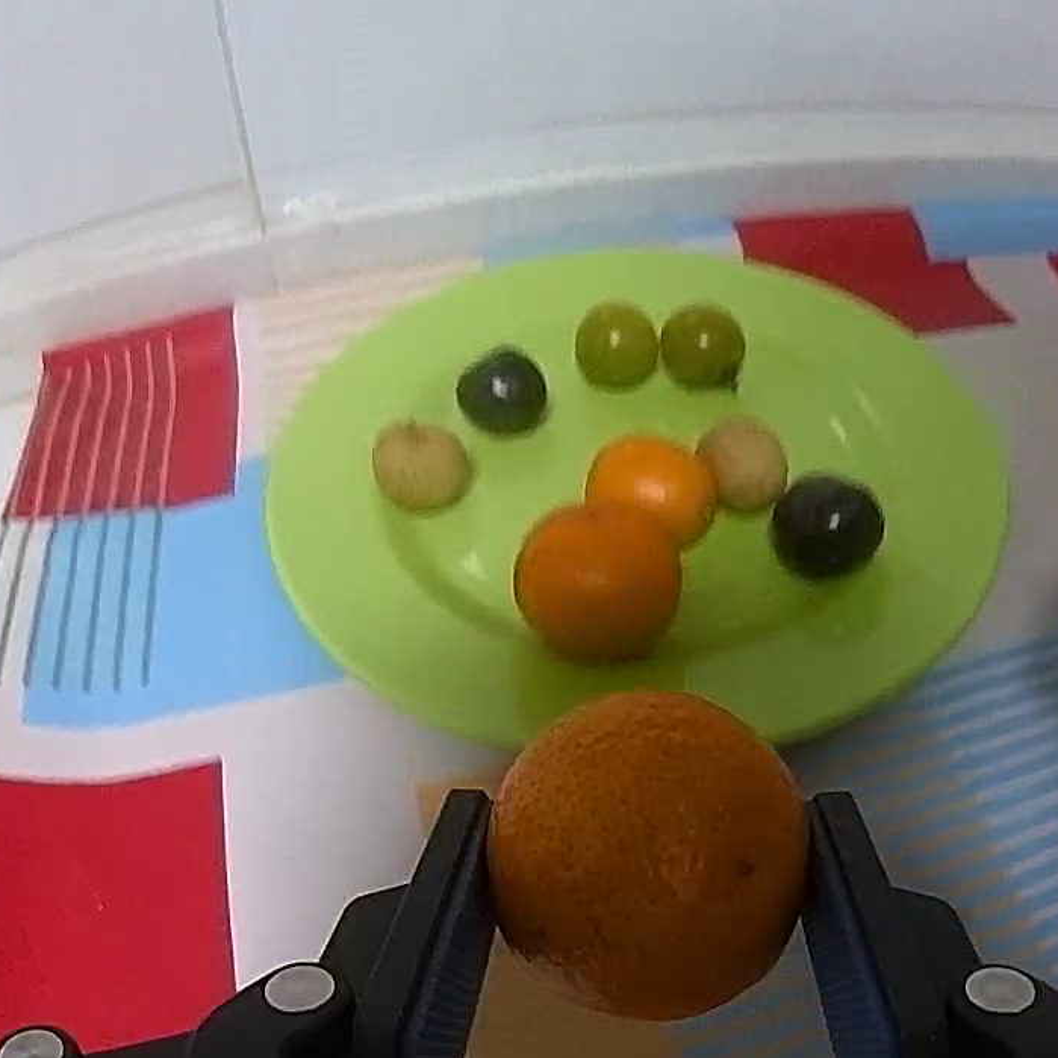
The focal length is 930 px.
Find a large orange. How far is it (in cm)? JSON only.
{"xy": [645, 833], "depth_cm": 9.3}
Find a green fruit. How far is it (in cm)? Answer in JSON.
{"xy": [612, 341], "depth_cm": 29.7}
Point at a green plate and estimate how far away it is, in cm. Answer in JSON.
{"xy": [410, 600], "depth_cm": 23.7}
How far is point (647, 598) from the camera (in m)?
0.217
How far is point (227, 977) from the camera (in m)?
0.179
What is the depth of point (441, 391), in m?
0.299
